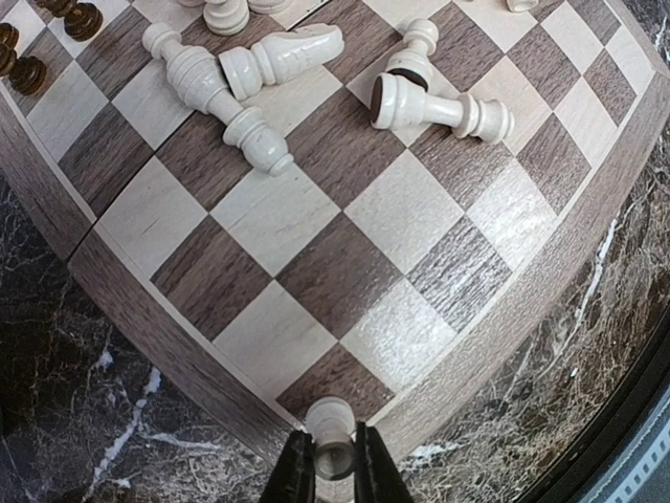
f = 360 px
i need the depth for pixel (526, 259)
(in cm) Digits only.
12.0
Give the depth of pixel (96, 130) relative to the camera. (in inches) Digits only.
4.1
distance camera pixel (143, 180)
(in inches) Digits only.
4.3
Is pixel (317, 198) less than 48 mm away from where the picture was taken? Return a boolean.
False
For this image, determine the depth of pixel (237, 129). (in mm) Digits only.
96
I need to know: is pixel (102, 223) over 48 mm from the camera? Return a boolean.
True
